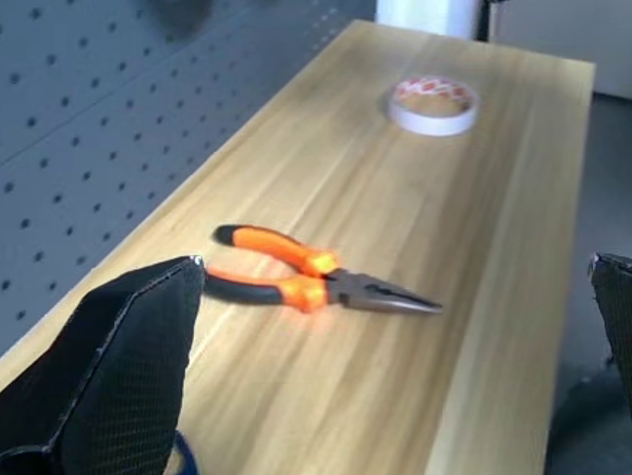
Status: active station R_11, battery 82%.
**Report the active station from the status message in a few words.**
Station R_11

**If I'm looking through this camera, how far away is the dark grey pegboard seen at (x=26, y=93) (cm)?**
28.8 cm

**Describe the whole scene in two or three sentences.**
A light wooden tabletop stands beside a dark grey board with rows of holes. Needle-nose pliers with orange and black handles lie on it, with a white roll of tape farther back. Dark gripper fingers show at the left and right edges, and part of something blue is visible near the bottom left.

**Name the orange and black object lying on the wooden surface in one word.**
Pliers

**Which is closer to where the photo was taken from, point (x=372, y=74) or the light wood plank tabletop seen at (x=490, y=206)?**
the light wood plank tabletop seen at (x=490, y=206)

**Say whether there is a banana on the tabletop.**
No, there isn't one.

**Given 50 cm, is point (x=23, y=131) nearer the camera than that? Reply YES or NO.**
YES

